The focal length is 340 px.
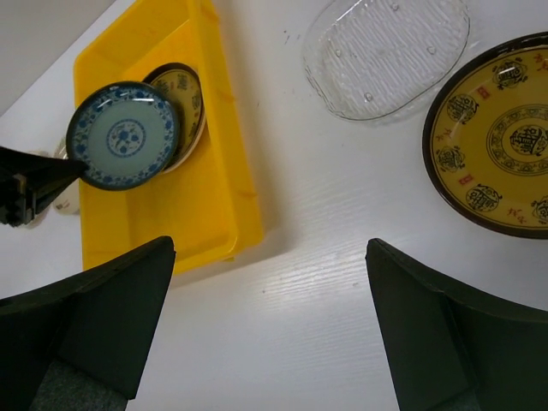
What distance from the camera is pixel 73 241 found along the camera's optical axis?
54.5 centimetres

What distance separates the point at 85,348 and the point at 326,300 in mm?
254

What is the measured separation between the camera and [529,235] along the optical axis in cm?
23.3

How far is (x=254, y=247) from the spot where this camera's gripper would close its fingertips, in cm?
21.9

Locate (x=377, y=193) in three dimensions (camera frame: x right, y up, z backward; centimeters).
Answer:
(8.7, 0.9, -30.6)

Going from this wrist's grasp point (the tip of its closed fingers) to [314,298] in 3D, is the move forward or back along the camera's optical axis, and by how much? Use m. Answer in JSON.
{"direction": "forward", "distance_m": 0.172}

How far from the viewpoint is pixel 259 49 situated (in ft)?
1.322

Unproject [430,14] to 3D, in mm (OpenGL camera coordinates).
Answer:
(136, 172, -304)

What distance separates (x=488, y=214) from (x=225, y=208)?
0.217 metres

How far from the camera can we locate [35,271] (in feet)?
1.948

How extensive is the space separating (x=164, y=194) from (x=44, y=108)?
44.0 cm

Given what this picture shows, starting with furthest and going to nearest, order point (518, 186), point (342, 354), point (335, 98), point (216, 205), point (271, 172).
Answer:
point (216, 205)
point (271, 172)
point (335, 98)
point (342, 354)
point (518, 186)

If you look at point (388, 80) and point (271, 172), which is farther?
point (271, 172)

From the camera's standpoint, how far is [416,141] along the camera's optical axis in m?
0.294

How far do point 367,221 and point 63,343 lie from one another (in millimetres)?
264

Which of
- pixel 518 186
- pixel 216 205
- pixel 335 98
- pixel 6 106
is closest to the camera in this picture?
pixel 518 186

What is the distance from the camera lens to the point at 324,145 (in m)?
0.340

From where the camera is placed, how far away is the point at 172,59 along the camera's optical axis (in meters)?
0.480

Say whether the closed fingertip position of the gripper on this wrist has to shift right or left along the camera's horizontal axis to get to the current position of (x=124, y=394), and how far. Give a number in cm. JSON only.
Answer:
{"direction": "left", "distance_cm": 4.4}

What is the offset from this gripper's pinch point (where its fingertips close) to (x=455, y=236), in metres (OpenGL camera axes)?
(0.146, -0.008, -0.119)

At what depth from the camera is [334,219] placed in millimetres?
323

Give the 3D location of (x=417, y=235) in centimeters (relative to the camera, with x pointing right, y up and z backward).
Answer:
(11.5, -2.8, -28.3)

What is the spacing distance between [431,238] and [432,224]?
11 millimetres

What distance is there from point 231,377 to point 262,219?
17.1 cm

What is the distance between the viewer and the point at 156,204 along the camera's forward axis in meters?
0.453

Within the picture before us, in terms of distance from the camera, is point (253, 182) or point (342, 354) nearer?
point (342, 354)

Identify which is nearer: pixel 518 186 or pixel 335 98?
pixel 518 186
